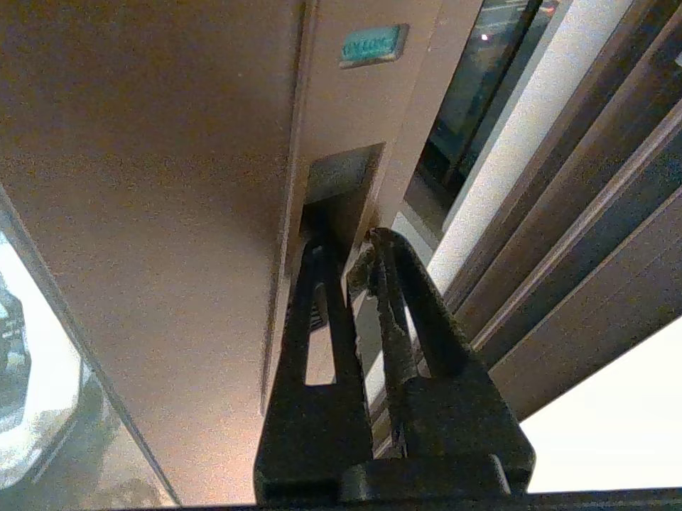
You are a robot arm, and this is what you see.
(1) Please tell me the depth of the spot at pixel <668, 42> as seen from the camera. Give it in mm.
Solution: About 195 mm from the camera.
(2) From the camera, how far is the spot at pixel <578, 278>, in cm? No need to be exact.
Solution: About 29 cm.
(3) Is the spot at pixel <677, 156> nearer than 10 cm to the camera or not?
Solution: no
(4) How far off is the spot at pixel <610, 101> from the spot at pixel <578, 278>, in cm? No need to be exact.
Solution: It's about 11 cm.
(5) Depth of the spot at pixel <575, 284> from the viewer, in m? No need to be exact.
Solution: Estimated at 0.29 m.
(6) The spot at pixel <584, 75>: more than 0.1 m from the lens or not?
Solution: yes
